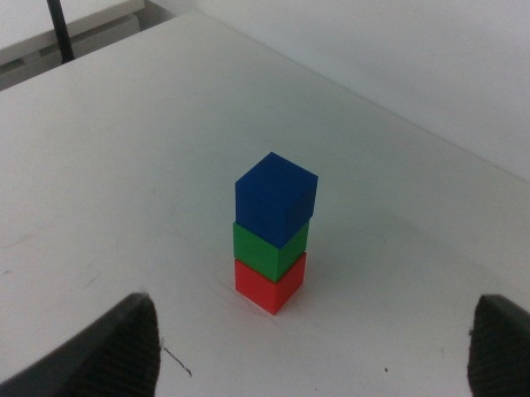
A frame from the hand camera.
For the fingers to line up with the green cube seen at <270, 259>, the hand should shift 0.02 metres to the left.
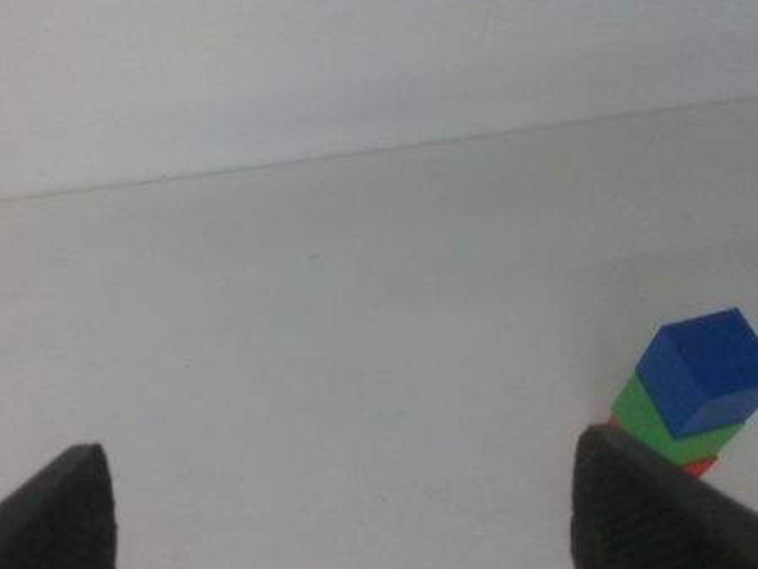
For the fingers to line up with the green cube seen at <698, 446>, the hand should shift 0.23 metres to the right.
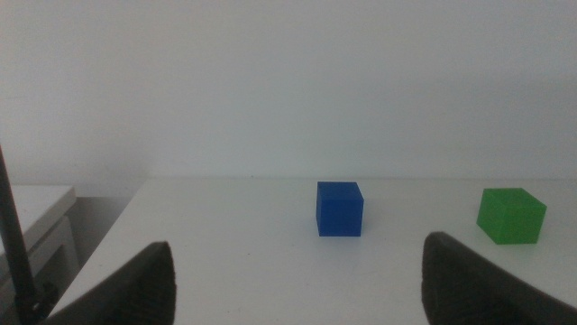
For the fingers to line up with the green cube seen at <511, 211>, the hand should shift 0.25 metres to the right.
